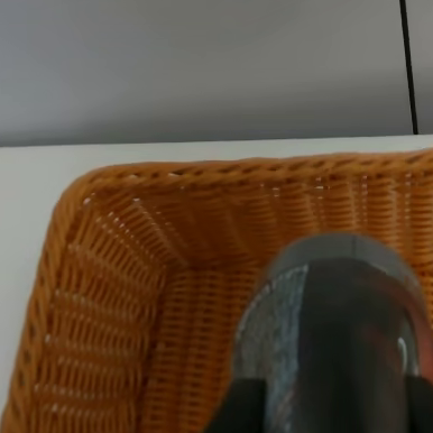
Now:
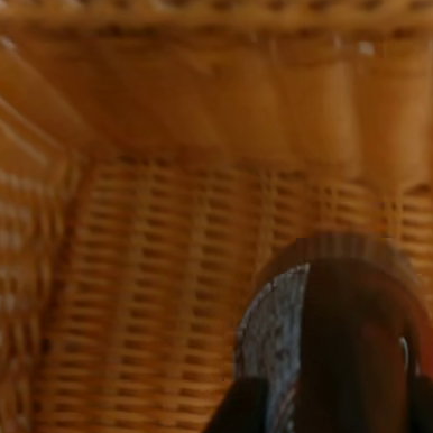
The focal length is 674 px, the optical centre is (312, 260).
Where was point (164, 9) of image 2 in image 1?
[218, 174]
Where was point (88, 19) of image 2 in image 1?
[181, 184]
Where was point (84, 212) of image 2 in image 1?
[169, 300]
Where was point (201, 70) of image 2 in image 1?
[237, 206]
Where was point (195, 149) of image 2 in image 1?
[233, 257]
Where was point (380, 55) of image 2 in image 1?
[327, 189]
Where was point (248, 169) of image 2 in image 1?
[264, 267]
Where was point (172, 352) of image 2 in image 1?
[220, 377]
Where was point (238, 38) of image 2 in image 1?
[255, 187]
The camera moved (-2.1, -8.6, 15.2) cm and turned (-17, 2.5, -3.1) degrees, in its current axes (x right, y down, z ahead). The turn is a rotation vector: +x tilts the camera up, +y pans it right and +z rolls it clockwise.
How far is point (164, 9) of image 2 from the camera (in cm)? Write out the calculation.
In image 1: (218, 174)
Lens distortion: small
Without the rotation = (218, 174) rotated by (17, -2.5, 3.1) degrees = (189, -52)
Disparity in y = -52 - 9 = -61 px
Pixels from centre = -52 - 260 = -312 px
Depth = (focal length * move down - pixels from centre * move ahead) / disparity = (674 * (-8.6) - (-312) * 15.2) / (-61) = (-5796.4 - (-4742.4)) / (-61) = -1054 / (-61) = 17.3 cm
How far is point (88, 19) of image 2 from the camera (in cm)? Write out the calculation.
In image 1: (181, 184)
Lens distortion: small
Without the rotation = (181, 184) rotated by (17, -2.5, 3.1) degrees = (148, -43)
Disparity in y = -43 - 19 = -62 px
Pixels from centre = -43 - 260 = -303 px
Depth = (focal length * move down - pixels from centre * move ahead) / disparity = (674 * (-8.6) - (-303) * 15.2) / (-62) = (-5796.4 - (-4605.6)) / (-62) = -1190.8 / (-62) = 19.2 cm
